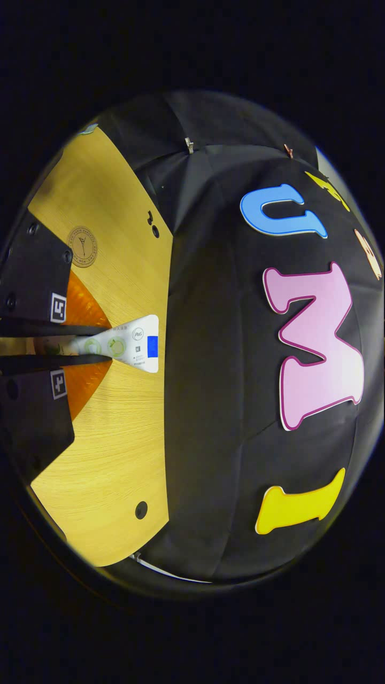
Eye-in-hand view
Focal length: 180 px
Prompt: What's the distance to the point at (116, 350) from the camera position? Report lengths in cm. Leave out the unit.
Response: 12.5

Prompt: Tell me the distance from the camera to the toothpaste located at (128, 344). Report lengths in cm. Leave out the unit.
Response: 13.2

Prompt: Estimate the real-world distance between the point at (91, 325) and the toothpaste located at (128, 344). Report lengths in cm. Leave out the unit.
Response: 4.0

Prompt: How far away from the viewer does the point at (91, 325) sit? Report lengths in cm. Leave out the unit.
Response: 10.0

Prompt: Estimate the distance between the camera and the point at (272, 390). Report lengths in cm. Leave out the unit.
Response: 29.4

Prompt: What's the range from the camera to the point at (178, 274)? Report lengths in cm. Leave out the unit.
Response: 55.8

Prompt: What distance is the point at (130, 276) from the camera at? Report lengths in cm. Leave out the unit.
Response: 37.4

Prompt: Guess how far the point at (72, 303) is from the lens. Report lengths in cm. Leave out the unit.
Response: 7.6

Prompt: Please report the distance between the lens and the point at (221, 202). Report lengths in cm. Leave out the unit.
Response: 50.2

